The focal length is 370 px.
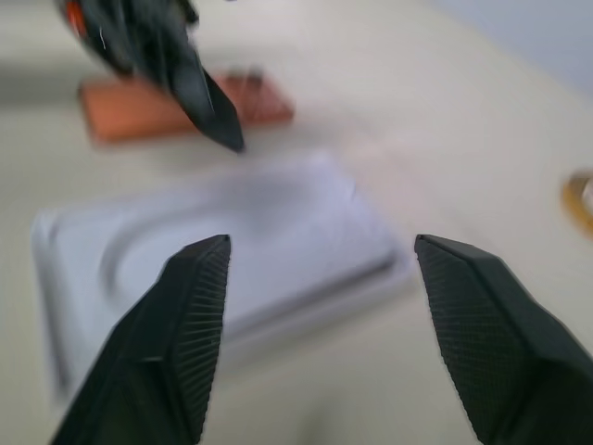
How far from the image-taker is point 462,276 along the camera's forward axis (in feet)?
0.244

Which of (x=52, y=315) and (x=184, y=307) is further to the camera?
(x=52, y=315)

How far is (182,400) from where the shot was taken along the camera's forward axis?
0.204ft

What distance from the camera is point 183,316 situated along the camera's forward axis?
64 millimetres

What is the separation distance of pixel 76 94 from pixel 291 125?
192 mm

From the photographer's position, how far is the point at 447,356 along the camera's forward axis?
0.266 ft

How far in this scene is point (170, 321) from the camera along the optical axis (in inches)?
2.43

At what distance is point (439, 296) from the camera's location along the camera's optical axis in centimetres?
8.6

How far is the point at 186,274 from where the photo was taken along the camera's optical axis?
0.072 meters

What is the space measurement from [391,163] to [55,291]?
10.46 inches

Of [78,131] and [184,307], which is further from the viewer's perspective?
[78,131]

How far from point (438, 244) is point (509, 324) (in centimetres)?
3.0

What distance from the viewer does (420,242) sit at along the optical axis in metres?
0.100

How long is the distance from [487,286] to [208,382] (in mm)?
58

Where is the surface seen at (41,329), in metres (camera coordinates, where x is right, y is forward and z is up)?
(-0.120, 0.173, -0.051)

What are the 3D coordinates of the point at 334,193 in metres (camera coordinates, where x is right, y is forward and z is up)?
(0.032, 0.280, 0.022)

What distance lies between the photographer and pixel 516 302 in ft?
0.210

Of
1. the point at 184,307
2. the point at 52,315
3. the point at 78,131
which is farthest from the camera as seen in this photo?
the point at 78,131

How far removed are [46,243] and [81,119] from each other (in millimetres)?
139

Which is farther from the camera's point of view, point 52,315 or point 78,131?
point 78,131

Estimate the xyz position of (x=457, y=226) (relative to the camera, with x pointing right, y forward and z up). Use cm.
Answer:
(12.7, 27.9, -0.3)

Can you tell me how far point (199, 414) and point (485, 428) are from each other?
54 mm

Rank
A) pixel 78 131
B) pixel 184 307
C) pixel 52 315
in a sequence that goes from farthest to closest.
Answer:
pixel 78 131
pixel 52 315
pixel 184 307
